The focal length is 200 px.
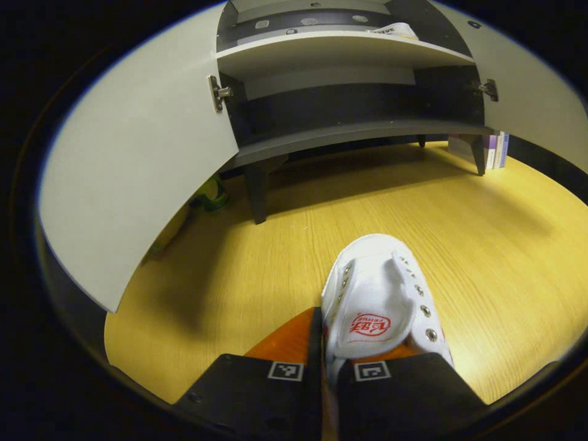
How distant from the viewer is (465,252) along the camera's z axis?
0.539 ft

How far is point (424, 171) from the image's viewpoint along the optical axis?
327 millimetres

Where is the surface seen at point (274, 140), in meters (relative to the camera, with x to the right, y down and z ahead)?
(-0.033, -0.131, 0.263)

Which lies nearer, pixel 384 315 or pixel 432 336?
pixel 432 336

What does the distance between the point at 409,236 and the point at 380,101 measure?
1.370ft

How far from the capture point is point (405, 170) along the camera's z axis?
345 millimetres

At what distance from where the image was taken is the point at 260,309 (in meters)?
0.188

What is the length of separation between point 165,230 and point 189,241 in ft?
0.211

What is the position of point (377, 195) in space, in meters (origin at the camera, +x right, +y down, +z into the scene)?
(0.138, -0.049, 0.302)

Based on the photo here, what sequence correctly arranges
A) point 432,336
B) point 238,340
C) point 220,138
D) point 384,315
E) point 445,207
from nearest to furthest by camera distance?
point 432,336 → point 384,315 → point 238,340 → point 220,138 → point 445,207

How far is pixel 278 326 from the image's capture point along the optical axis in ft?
0.544

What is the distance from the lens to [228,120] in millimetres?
218

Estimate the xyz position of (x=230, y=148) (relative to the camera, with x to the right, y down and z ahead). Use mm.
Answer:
(-82, -100, 221)

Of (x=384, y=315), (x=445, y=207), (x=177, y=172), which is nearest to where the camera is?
(x=384, y=315)

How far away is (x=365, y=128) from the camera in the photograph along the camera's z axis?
8.52 inches

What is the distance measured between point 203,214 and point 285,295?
0.308 m

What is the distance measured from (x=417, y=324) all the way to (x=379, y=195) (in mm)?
257

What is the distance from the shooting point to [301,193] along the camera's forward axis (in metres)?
0.365

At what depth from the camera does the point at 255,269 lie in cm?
23.8

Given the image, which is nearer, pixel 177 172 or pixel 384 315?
pixel 384 315

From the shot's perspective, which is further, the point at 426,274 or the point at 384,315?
the point at 426,274

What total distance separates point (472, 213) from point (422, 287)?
0.207m

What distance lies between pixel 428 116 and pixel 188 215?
588 mm
